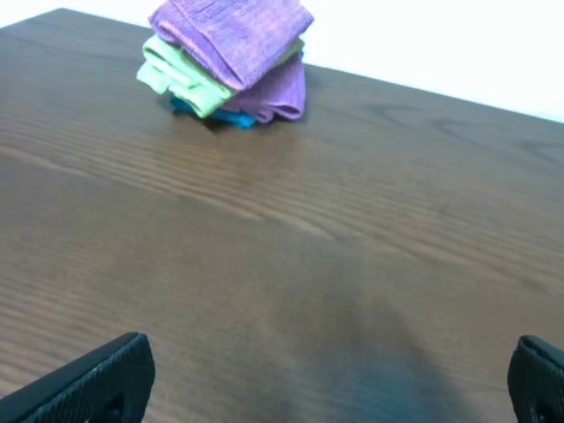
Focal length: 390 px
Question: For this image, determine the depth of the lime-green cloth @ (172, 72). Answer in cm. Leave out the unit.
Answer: 37.0

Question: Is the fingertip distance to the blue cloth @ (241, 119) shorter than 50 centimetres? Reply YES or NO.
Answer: YES.

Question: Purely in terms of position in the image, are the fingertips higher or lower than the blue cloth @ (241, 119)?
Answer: Lower.

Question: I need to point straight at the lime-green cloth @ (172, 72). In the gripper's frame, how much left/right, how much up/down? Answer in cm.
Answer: 15.0 left / 3.3 up

